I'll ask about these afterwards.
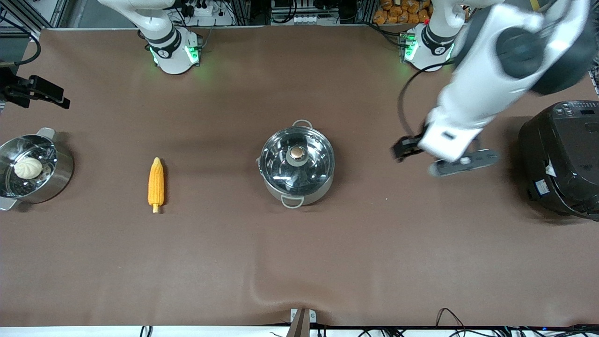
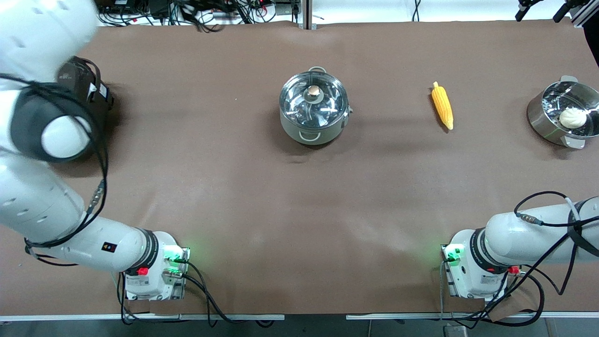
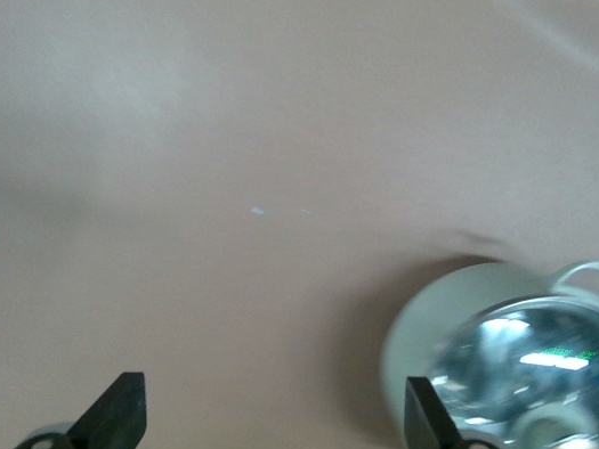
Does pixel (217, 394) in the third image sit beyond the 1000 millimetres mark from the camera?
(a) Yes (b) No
b
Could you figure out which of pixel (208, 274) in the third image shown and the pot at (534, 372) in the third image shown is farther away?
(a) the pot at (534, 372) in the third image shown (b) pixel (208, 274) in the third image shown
b
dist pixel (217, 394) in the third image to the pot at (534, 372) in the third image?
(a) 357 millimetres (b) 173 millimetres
a
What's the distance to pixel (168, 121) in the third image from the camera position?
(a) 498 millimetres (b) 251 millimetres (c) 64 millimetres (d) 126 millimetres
a
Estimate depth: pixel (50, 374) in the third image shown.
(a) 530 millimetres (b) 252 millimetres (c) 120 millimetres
a
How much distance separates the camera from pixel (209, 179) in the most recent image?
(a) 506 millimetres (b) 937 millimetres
a
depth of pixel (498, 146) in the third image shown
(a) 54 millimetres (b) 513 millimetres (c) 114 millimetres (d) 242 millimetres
b
